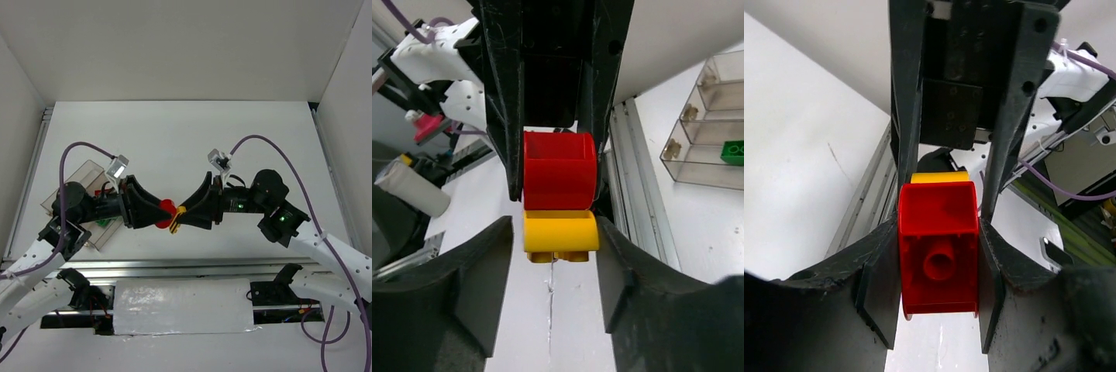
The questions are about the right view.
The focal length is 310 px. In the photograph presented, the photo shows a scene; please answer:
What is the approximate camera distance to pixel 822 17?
0.69 meters

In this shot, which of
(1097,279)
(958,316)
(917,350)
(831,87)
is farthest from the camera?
(831,87)

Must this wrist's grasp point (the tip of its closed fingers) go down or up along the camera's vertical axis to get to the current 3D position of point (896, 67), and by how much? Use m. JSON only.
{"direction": "up", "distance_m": 0.083}

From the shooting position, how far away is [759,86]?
56.4cm

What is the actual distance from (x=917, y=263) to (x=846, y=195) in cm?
44.0

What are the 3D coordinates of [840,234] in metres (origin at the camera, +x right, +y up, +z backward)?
(-0.140, -0.078, -0.491)

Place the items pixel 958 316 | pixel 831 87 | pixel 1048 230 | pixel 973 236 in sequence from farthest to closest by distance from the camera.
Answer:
pixel 1048 230 → pixel 831 87 → pixel 958 316 → pixel 973 236

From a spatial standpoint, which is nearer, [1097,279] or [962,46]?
[1097,279]

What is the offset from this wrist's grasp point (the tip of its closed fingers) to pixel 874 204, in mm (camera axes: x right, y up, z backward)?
(-109, -17, -438)

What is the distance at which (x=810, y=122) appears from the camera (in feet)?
1.93

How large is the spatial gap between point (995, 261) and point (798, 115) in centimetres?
57.9

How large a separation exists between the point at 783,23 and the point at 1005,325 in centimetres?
83.5

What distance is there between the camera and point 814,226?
0.47m

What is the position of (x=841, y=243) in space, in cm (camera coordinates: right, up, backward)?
(-13.7, -9.0, -48.3)

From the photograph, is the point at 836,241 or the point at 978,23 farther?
the point at 836,241

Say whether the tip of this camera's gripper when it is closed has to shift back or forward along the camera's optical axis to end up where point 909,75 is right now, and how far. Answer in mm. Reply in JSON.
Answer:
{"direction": "forward", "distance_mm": 19}

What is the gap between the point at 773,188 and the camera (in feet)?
1.52

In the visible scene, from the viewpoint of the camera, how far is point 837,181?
1.790 feet

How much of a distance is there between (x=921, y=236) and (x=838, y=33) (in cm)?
72.6

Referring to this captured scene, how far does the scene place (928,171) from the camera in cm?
51.6

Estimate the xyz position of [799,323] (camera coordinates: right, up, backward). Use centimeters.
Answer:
(-2.2, -2.3, -5.3)

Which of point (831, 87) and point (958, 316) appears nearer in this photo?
point (958, 316)

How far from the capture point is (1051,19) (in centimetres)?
15.5

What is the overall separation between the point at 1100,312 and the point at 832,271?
66mm

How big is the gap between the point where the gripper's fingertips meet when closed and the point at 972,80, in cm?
9.2

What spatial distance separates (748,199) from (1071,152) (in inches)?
159.07

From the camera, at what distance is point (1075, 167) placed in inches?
147.12
